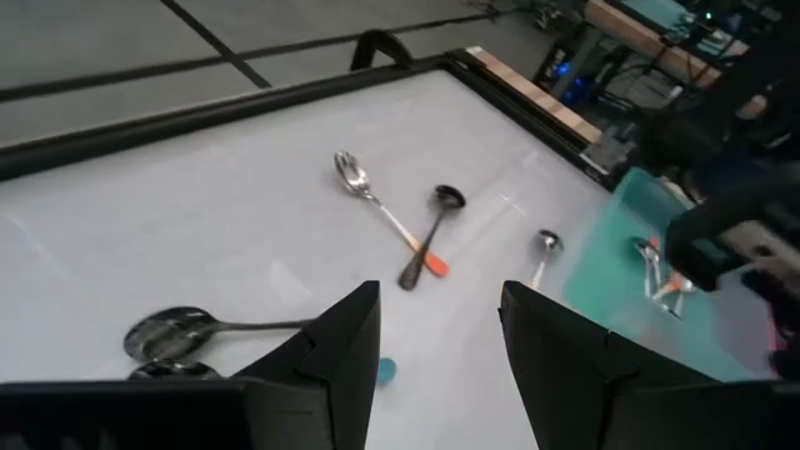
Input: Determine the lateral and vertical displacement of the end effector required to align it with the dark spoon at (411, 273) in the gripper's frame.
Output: You'd move 0.4 centimeters to the left and 11.3 centimeters down.
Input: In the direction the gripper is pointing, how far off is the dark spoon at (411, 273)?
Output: Looks like 24.6 centimeters.
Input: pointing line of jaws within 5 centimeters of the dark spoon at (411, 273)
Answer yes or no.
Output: No
